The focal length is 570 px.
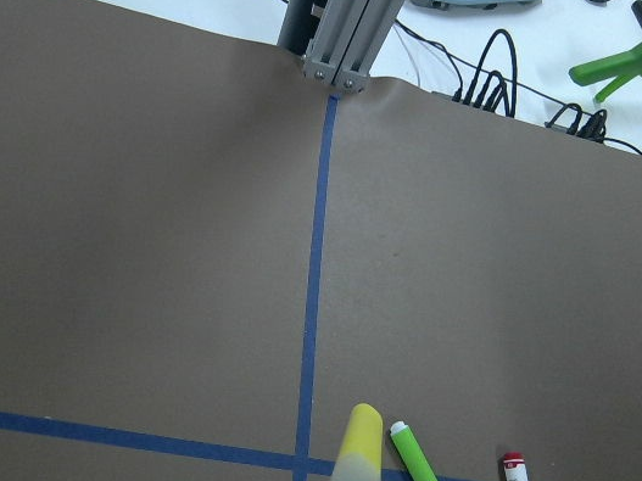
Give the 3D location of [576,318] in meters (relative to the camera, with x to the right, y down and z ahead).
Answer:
(0.242, 0.074, 0.543)

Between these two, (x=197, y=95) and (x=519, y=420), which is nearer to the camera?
(x=519, y=420)

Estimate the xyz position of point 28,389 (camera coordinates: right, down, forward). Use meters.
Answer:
(-0.195, 0.099, 0.376)

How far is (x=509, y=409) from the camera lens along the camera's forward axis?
47.5cm

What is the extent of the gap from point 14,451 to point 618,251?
57.7cm

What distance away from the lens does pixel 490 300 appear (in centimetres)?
52.3

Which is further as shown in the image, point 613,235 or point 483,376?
point 613,235

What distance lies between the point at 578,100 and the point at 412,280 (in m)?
0.559

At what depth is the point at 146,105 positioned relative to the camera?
1.684 feet

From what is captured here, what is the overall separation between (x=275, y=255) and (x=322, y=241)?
0.046 meters

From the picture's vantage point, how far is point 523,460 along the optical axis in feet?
1.450

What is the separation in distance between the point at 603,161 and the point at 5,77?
0.636 meters

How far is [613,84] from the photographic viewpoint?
87.3 cm

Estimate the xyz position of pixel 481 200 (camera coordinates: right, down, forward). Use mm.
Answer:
(164, -41, 580)

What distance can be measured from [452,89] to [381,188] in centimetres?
33.8

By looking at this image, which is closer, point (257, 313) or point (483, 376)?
point (257, 313)

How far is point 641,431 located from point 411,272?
24.3cm

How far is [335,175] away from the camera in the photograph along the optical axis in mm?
538

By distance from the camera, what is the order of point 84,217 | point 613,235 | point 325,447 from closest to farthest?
1. point 325,447
2. point 84,217
3. point 613,235

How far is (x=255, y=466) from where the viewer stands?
39.5 centimetres

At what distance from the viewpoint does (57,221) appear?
437mm

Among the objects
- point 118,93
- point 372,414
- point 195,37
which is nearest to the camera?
point 372,414

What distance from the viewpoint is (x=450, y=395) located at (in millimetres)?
466
